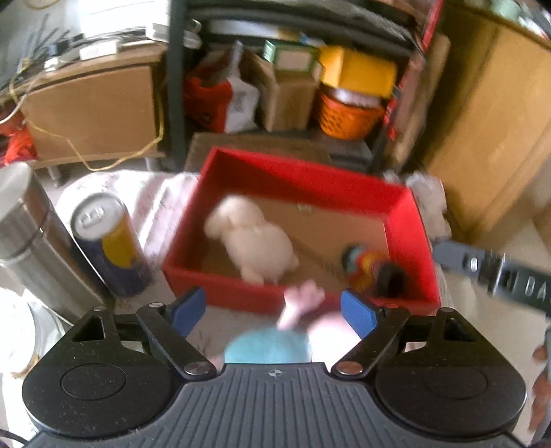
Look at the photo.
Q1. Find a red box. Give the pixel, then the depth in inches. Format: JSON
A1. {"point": [410, 221], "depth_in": 12}

